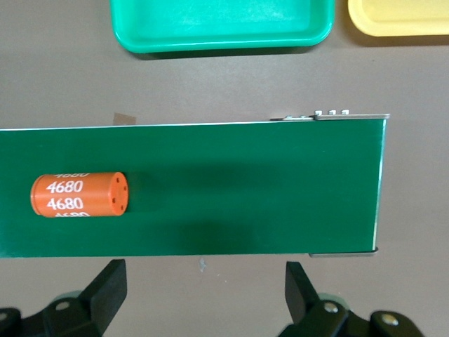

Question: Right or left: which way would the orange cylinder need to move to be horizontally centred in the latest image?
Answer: right

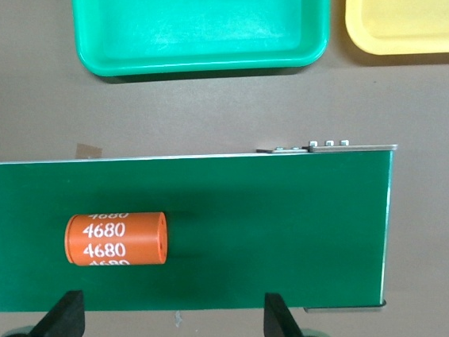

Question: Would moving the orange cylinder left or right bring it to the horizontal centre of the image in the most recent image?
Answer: right

